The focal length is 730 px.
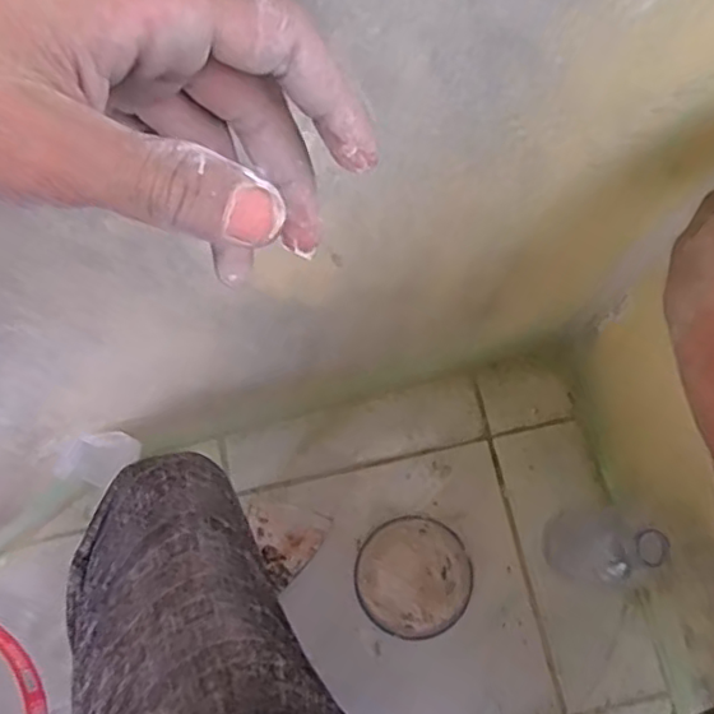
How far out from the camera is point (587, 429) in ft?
2.698

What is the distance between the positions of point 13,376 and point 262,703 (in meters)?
0.289

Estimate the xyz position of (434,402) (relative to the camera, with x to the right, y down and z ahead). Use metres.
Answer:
(0.089, 0.052, 0.841)

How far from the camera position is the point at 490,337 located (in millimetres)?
725

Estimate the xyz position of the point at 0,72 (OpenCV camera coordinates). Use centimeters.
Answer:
(-8.0, -6.4, 16.4)

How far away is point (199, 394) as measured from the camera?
0.652m

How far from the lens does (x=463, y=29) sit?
10.95 inches

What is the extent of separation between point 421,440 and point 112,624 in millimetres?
405

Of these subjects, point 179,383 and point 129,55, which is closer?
point 129,55

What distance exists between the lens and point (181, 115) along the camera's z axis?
232 millimetres

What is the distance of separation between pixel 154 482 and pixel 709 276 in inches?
17.07

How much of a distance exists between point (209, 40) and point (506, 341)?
0.596 m

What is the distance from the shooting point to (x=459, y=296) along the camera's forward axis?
0.588m

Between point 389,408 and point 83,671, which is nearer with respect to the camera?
point 83,671

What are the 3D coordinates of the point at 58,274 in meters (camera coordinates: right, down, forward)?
(-0.158, -0.043, 0.383)

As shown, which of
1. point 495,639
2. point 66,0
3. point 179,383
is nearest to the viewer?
point 66,0

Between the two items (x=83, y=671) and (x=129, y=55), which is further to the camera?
(x=83, y=671)

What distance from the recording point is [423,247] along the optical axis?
470 millimetres

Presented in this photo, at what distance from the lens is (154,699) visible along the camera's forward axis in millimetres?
501

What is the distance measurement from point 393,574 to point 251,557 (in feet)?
0.821

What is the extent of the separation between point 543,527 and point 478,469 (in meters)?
0.094

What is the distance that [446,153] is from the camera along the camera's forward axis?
366mm

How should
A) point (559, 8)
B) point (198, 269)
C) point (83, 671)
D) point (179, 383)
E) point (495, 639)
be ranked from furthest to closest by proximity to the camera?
1. point (495, 639)
2. point (179, 383)
3. point (83, 671)
4. point (198, 269)
5. point (559, 8)
